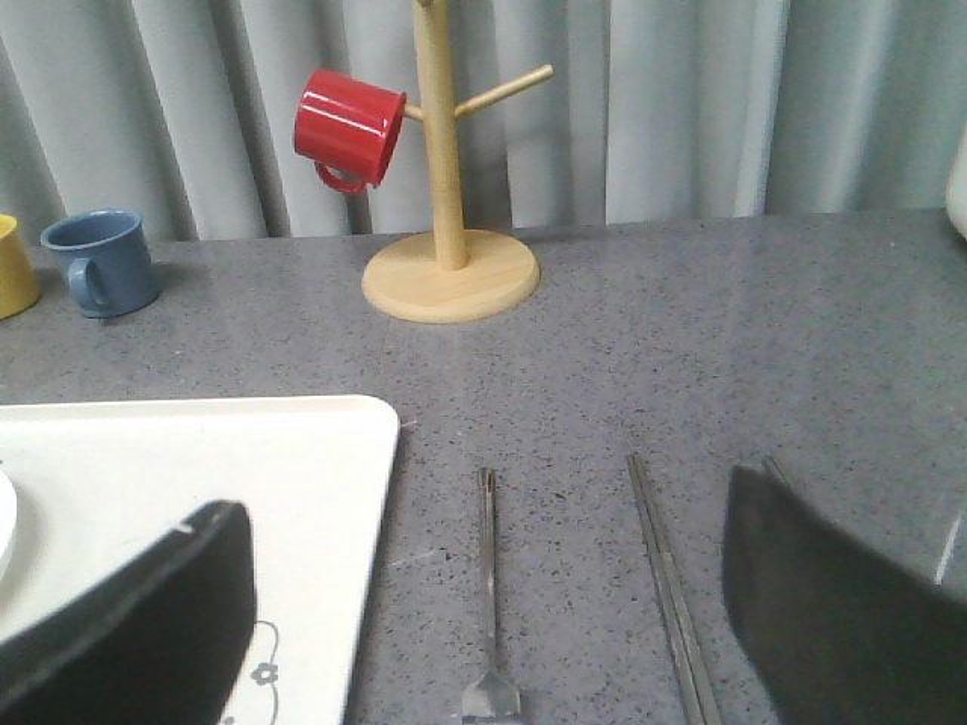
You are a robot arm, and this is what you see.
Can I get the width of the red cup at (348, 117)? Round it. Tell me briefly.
Around 7 cm, I'd say.
